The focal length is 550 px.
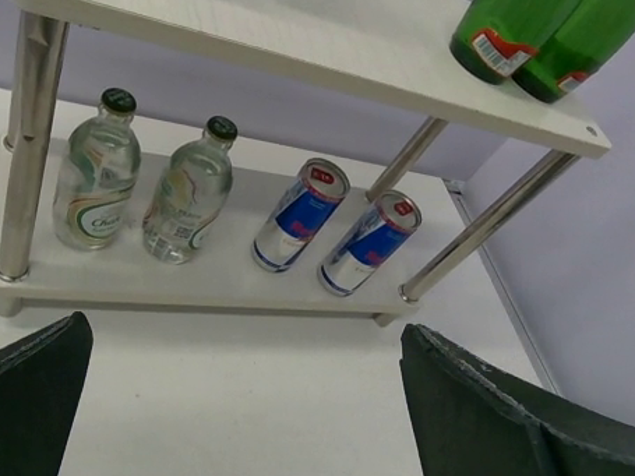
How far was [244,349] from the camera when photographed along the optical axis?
61.1 cm

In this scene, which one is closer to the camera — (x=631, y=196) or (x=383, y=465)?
(x=383, y=465)

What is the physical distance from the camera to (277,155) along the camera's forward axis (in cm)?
85.4

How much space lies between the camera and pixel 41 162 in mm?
373

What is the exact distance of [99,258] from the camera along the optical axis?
0.52 metres

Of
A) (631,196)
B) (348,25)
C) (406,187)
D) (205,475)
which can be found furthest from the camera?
(406,187)

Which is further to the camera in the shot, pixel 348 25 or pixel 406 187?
pixel 406 187

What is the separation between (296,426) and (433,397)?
0.49 m

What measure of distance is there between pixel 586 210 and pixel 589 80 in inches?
8.06

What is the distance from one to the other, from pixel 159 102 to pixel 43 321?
367 millimetres

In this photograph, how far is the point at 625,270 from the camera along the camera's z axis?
2.741 ft

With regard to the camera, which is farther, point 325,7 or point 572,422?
point 325,7

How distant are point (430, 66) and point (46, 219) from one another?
1.232 ft

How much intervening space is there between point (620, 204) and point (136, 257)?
27.83 inches

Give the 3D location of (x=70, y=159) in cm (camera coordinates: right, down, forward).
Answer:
(-20.6, -6.5, 44.0)

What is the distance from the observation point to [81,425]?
0.47 metres

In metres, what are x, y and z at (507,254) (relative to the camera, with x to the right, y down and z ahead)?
(0.337, 0.031, 1.009)

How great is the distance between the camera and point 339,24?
0.41m

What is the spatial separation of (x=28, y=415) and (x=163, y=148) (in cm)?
67.1

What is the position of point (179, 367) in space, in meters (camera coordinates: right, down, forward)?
(-0.145, 0.136, 0.557)

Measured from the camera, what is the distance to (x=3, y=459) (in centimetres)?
9.5

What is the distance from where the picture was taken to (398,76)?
402 millimetres

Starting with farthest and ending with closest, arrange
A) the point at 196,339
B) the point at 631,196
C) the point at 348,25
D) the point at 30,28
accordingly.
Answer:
the point at 631,196
the point at 196,339
the point at 348,25
the point at 30,28
